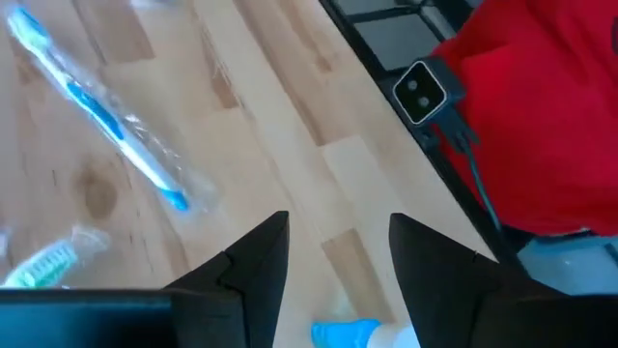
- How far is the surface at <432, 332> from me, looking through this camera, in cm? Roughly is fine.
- 8 cm
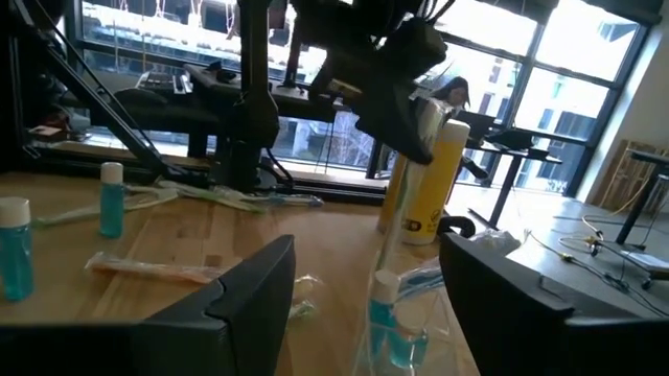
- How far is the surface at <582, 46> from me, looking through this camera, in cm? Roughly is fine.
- 400 cm
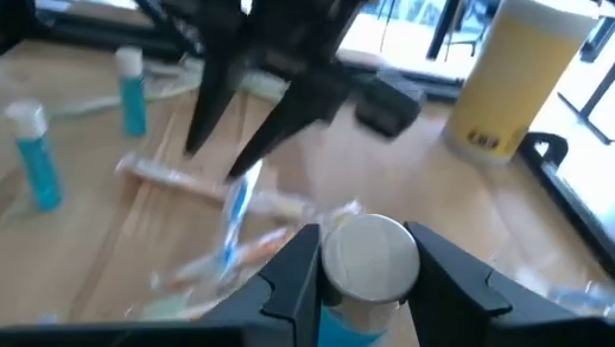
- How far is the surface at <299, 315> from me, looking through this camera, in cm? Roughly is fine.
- 6 cm
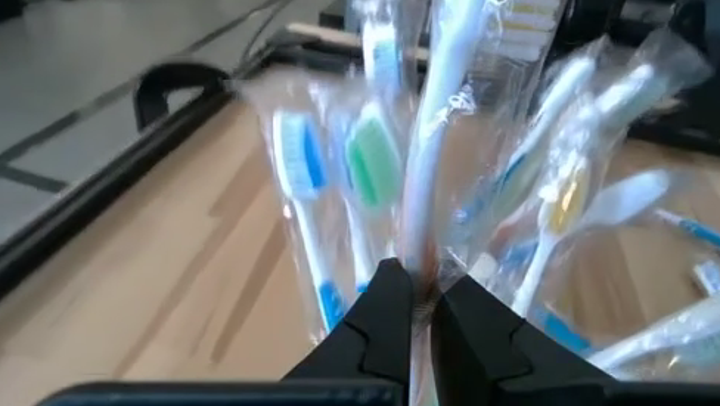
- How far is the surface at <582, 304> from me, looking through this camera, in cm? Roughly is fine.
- 34 cm
